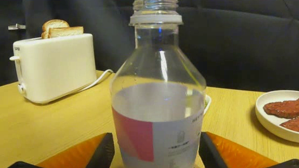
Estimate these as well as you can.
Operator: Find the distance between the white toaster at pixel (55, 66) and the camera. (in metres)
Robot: The depth is 0.378 metres.
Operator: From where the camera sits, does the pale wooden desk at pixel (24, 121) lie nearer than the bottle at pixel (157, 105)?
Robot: Nope
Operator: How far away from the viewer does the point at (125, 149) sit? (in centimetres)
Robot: That's 11.4 centimetres.
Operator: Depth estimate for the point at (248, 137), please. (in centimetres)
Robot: It's 22.9 centimetres away.
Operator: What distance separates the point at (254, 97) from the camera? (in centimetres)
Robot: I'd estimate 36.6 centimetres.
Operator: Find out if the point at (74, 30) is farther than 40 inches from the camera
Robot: Nope
